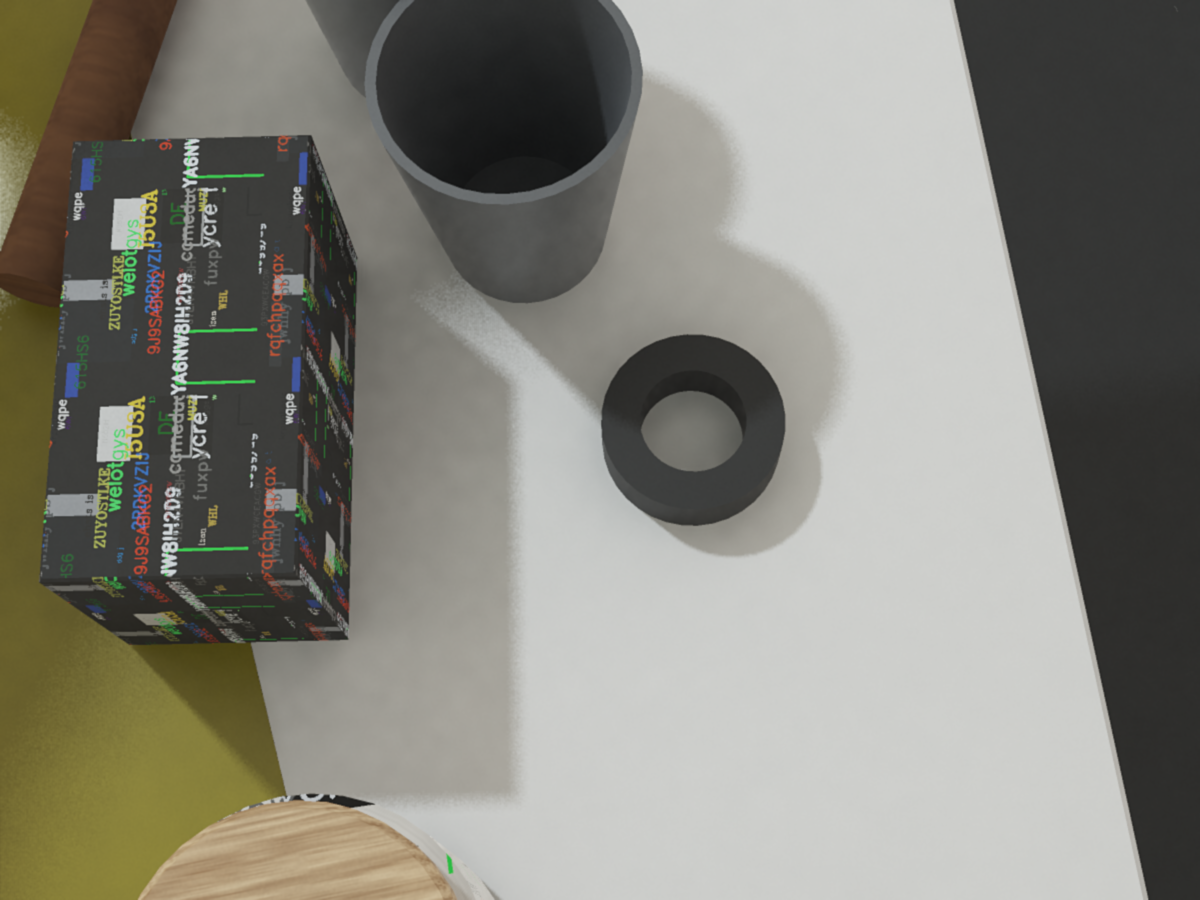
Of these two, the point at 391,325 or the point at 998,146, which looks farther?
the point at 998,146

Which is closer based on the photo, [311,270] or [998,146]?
[311,270]

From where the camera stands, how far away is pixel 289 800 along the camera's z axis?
0.419 m

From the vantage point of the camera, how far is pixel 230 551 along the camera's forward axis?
44.7 centimetres

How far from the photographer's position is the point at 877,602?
20.75 inches

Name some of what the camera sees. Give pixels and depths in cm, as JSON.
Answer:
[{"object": "box", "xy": [203, 394], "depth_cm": 45.9}]

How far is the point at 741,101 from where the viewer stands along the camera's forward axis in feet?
1.897

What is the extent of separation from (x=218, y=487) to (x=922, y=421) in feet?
0.722

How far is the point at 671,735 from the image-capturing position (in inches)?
20.33

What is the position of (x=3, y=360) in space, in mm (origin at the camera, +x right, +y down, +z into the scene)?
(-189, -28, 555)

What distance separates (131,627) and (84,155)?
0.134m

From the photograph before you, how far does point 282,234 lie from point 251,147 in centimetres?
2.8

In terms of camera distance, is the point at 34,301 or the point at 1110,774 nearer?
the point at 1110,774

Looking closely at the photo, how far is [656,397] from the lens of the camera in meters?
0.541

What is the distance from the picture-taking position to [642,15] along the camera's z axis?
0.588 metres

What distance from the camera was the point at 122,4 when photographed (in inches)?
22.19

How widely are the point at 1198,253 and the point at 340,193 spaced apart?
932mm

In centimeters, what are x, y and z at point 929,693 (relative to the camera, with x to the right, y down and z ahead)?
(9.8, 7.2, 51.9)
